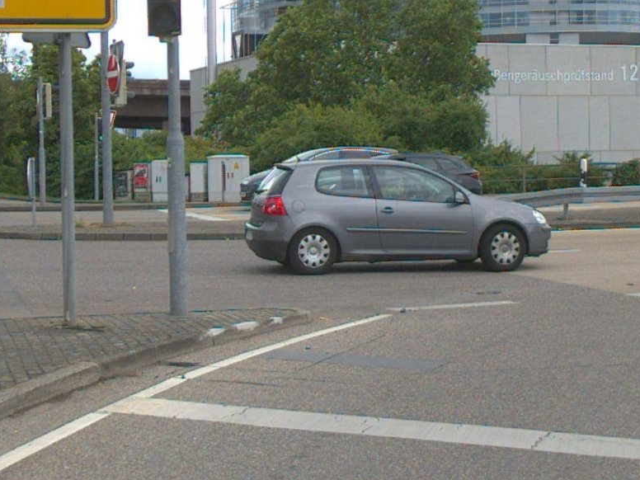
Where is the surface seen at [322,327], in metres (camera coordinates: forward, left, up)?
(12.20, -0.02, -0.76)

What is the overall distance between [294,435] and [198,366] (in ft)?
7.68

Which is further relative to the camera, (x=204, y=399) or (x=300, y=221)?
(x=300, y=221)

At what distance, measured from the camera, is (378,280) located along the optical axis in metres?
16.7

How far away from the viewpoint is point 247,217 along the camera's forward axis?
56.4 ft

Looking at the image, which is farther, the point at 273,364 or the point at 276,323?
the point at 276,323

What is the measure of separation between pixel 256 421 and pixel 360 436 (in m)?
0.70

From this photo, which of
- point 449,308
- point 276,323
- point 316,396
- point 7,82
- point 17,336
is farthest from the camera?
point 7,82

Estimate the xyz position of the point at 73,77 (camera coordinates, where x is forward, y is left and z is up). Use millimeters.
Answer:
(57040, 10673, 6689)

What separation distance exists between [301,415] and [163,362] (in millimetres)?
2155

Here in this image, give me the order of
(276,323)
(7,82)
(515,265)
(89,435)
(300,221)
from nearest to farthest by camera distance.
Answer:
1. (89,435)
2. (276,323)
3. (300,221)
4. (515,265)
5. (7,82)

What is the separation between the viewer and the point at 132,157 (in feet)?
179

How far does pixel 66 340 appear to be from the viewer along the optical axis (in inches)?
404

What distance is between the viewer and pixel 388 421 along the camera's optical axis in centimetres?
772

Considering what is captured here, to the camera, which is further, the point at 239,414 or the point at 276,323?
the point at 276,323

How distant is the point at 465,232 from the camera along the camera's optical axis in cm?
1771

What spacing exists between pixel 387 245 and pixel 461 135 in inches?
1462

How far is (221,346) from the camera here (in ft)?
35.0

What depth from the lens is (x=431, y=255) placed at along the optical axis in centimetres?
1768

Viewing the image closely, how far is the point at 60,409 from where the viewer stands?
7855 mm

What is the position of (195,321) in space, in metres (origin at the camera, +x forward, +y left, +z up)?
(11.79, 1.10, -0.68)

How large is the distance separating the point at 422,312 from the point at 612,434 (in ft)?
19.9

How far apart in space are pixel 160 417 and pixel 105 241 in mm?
16596
